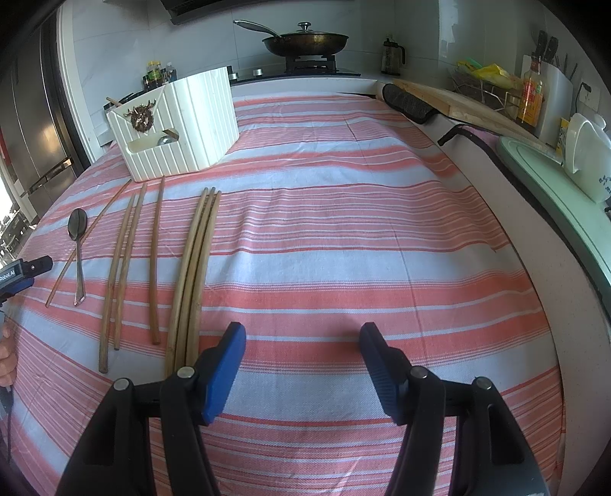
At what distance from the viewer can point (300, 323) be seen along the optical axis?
130mm

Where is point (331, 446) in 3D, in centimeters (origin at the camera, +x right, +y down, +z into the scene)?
(1.4, 8.6, 8.5)

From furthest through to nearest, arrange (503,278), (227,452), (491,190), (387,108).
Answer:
(387,108), (491,190), (503,278), (227,452)

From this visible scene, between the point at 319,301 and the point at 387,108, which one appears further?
the point at 387,108

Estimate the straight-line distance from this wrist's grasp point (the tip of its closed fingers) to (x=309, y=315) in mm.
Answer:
8

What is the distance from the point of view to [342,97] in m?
0.493

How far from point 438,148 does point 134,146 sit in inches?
16.19

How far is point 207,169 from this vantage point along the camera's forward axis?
261mm

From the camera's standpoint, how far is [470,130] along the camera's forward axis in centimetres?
17.4

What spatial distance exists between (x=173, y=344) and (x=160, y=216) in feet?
0.482

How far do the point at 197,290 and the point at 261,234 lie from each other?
6.5cm

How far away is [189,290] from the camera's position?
0.484 ft

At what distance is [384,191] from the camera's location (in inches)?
7.92

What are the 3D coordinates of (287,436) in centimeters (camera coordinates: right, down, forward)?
(-0.7, 8.3, 9.0)

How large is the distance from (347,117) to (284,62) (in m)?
0.892

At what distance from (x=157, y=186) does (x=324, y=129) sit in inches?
9.96

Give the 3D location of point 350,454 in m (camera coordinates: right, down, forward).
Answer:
(0.023, 0.090, 0.081)

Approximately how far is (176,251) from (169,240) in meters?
0.018

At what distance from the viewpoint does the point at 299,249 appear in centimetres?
16.4

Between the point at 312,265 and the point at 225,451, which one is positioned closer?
the point at 225,451

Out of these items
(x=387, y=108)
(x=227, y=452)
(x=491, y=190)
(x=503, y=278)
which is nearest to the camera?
(x=227, y=452)

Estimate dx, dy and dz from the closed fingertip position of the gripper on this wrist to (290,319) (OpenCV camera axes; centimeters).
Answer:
(-0.8, -0.5, 0.3)

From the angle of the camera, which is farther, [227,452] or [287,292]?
[287,292]

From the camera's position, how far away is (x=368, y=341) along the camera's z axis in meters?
0.098

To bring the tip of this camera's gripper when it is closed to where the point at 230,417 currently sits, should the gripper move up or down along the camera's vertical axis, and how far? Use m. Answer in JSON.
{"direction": "down", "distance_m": 0.041}

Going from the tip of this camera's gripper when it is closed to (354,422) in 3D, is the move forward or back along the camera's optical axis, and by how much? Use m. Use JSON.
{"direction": "back", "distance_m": 0.037}

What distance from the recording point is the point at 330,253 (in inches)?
6.30
